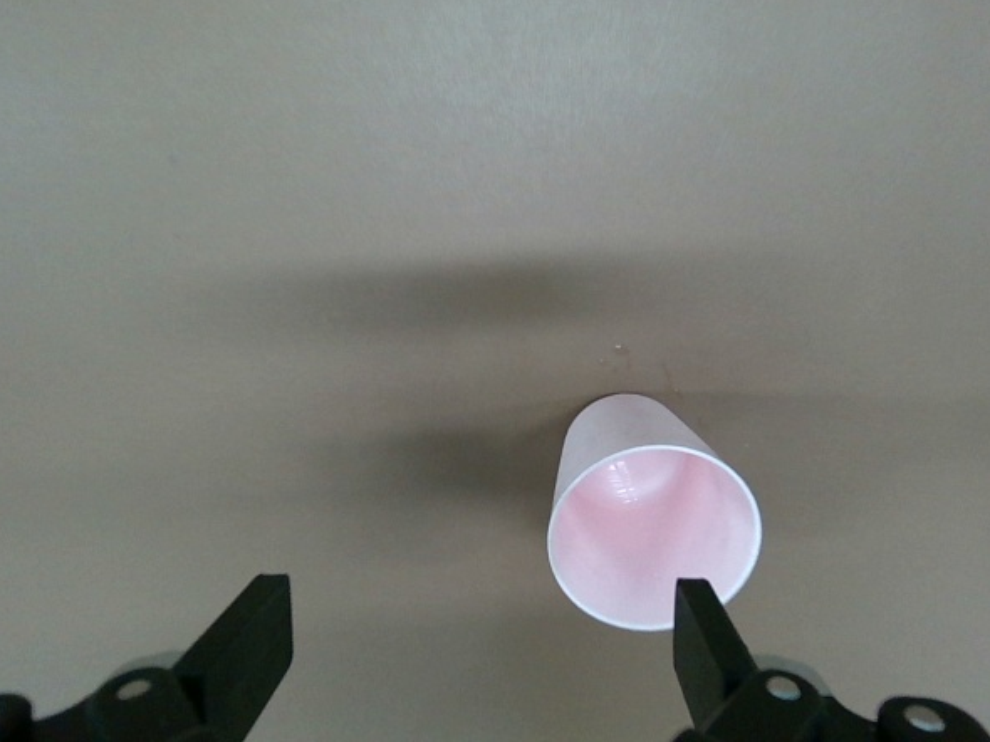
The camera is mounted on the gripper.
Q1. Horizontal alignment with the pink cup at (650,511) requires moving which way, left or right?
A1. right

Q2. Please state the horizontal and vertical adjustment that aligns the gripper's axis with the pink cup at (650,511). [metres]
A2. right by 0.067 m, then down by 0.025 m

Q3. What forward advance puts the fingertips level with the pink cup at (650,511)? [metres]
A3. 0.134 m

